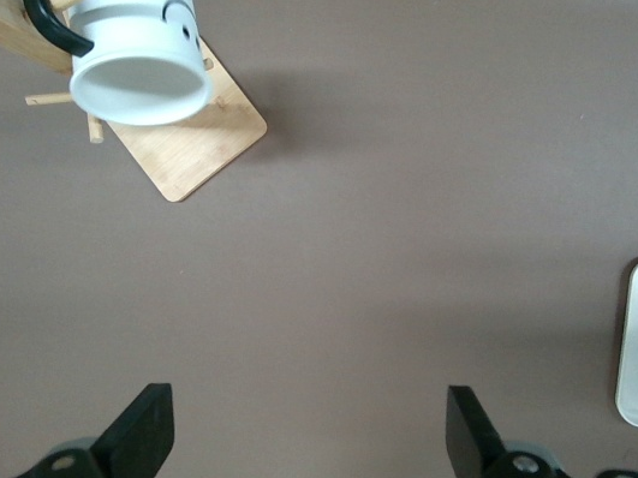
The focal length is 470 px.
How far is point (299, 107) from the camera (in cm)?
59.1
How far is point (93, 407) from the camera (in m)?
0.621
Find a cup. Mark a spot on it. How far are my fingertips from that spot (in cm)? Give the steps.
Where the fingertips would meet: at (309, 410), depth ≈ 16.4 cm
Cup: at (131, 40), depth ≈ 29.8 cm
Forward = object depth - fingertip depth = 29.8 - 16.4 = 13.4 cm
Right of the fingertips ≈ -12.4 cm
Down from the fingertips ≈ -18.8 cm
Distance = √(forward² + right² + down²) = √(13.4² + (-12.4)² + (-18.8)²) = 26.2 cm
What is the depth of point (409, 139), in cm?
58.8
